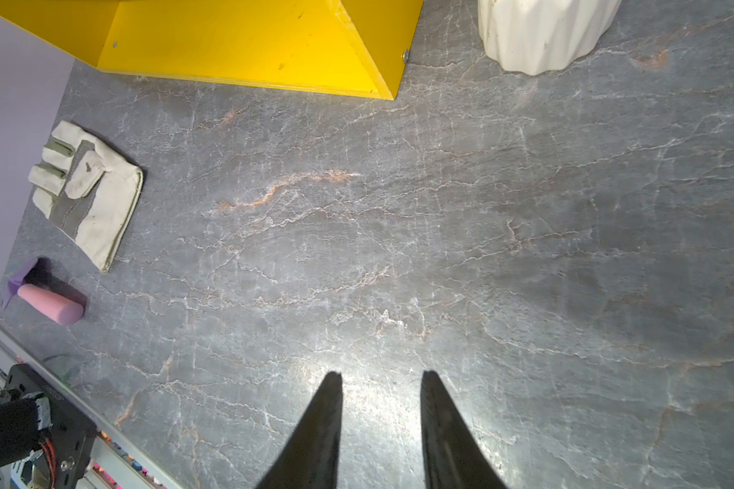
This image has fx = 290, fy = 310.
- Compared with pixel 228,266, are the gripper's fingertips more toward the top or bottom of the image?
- Bottom
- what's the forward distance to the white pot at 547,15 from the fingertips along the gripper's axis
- 13.9 cm
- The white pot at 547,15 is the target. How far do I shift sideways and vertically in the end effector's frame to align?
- Right 9.6 cm, up 11.4 cm
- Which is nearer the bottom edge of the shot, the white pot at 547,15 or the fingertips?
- The fingertips
